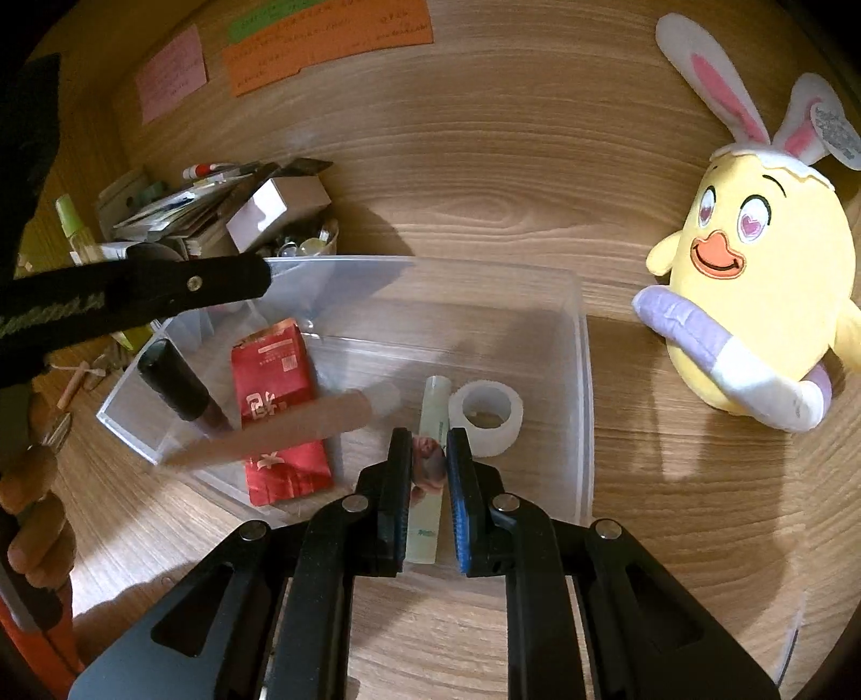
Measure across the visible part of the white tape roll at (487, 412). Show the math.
True span ≈ 4.1 cm
Edge pixels: (465, 384), (511, 446)
Apparent span = √((511 − 465)² + (446 − 384)²) = 77 px
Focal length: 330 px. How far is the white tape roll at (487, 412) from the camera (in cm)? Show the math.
Depth = focal length × true span / apparent span = 330 × 4.1 / 77 = 17.6 cm
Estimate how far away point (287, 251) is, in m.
0.26
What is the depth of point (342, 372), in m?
0.24
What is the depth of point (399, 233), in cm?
30.2
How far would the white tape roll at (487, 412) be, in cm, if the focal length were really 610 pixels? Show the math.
Depth = focal length × true span / apparent span = 610 × 4.1 / 77 = 32.5 cm
